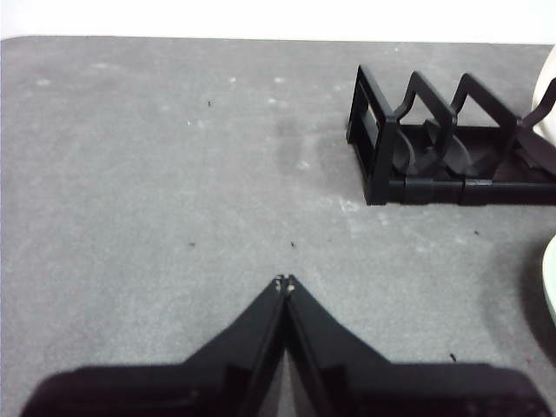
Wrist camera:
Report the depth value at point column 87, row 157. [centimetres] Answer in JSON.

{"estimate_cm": 36.9}

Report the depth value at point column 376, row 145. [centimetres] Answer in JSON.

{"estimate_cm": 31.6}

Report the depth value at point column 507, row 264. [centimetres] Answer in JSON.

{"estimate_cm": 28.5}

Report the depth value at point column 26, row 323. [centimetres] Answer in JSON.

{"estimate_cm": 22.9}

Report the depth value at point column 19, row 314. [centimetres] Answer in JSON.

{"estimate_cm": 23.4}

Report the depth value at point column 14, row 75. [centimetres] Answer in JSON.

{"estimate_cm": 51.9}

